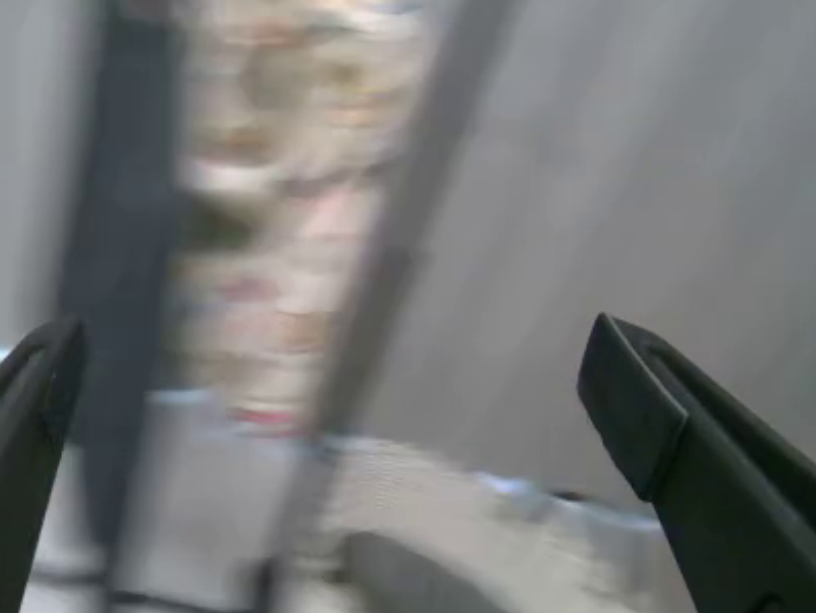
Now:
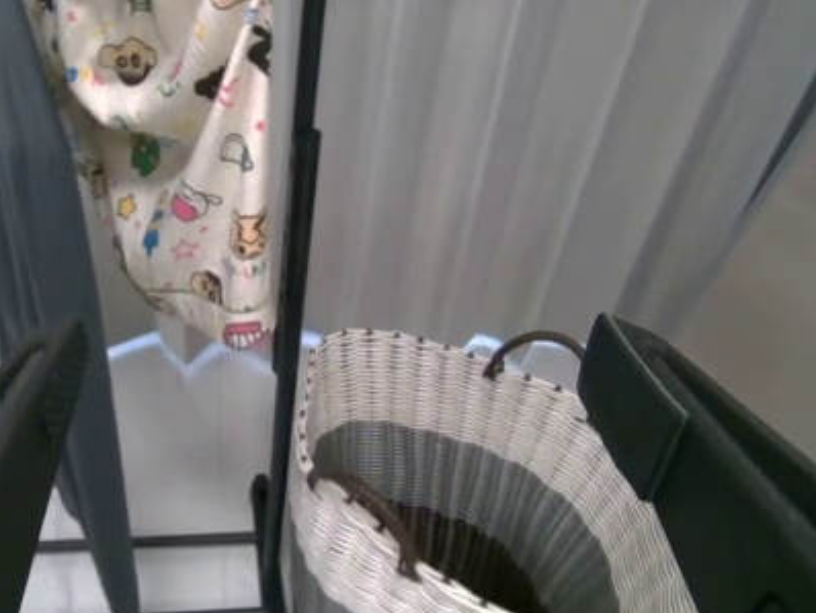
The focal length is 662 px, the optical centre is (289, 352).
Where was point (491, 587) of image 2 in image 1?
out of view
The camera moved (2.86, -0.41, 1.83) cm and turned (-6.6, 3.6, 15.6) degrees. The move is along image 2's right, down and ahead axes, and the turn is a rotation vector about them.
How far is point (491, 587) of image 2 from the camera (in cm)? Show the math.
In image 1: out of view, so can't triangulate
Estimated depth ≈ 95.9 cm
